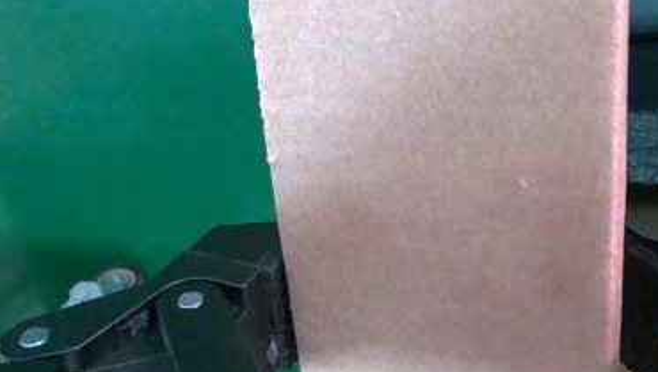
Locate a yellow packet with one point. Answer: not in this picture
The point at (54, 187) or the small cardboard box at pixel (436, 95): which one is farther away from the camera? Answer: point at (54, 187)
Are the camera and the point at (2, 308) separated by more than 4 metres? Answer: no
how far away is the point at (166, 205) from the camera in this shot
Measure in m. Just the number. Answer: 1.28
